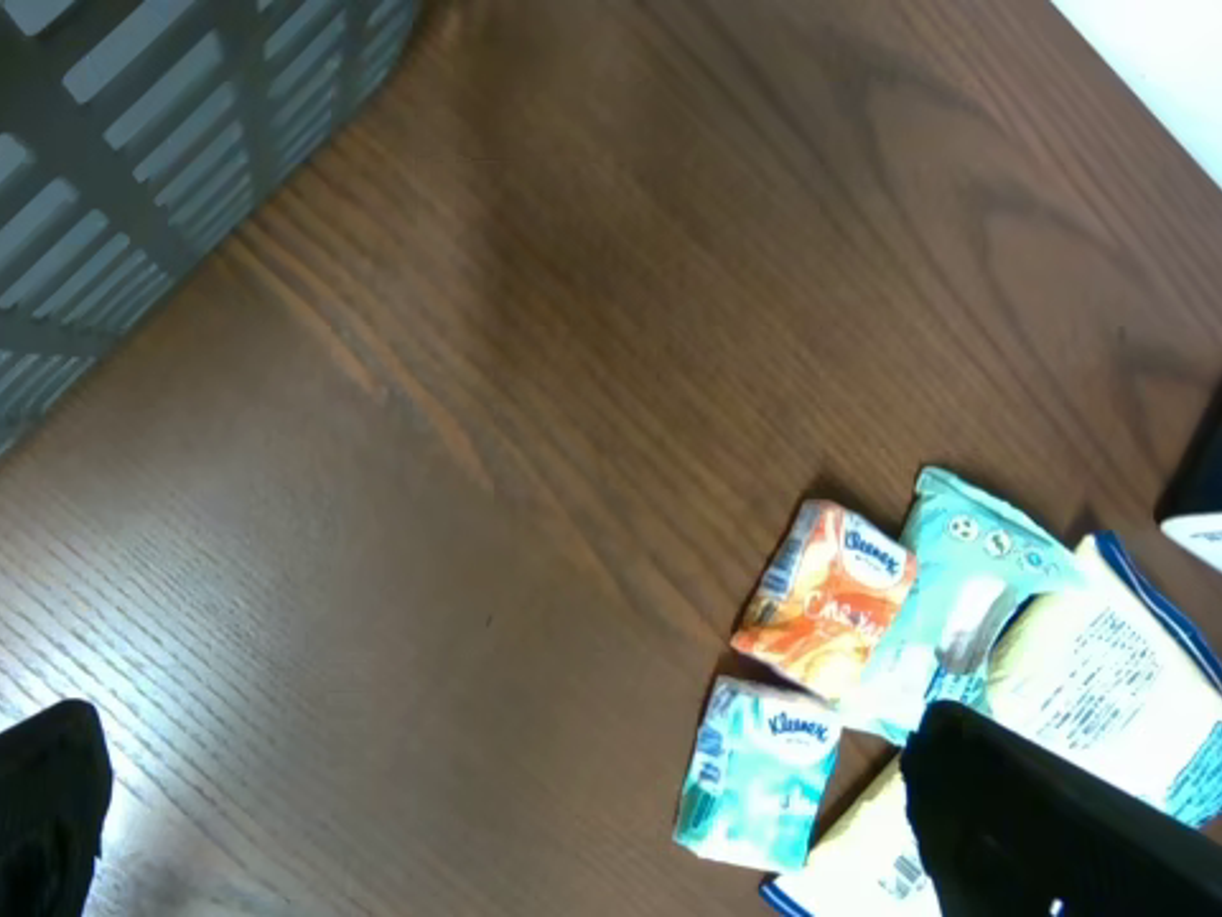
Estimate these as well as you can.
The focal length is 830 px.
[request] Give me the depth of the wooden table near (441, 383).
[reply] It's about 34.1 centimeters away.
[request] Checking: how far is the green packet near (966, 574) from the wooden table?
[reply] I'd say 24.0 centimeters.
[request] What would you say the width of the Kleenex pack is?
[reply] About 5.5 centimeters.
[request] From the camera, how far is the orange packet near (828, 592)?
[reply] 34.1 centimeters, roughly.
